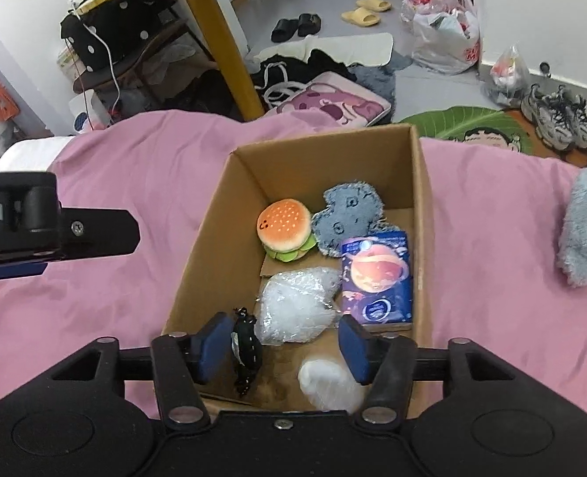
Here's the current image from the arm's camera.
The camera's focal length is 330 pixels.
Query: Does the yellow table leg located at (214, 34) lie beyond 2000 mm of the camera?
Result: no
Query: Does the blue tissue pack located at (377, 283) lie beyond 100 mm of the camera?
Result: yes
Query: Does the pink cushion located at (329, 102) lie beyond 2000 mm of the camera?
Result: no
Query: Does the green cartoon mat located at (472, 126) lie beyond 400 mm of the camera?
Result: yes
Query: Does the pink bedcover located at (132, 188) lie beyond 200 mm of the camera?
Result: yes
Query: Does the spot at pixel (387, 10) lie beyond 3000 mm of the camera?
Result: no
